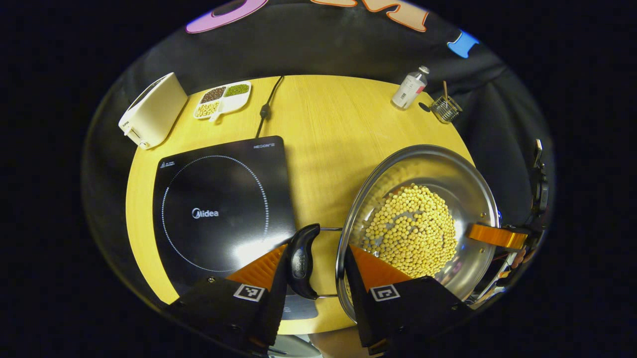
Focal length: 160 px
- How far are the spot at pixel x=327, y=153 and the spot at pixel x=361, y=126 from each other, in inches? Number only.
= 3.7
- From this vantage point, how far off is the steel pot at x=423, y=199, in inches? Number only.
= 7.8
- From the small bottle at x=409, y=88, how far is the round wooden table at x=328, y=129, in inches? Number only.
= 8.9
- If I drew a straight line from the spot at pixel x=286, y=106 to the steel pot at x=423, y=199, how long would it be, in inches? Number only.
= 11.5
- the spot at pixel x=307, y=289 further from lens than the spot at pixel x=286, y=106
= No
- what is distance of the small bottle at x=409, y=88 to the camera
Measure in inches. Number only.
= 9.7
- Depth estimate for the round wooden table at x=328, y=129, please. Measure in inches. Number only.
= 9.9
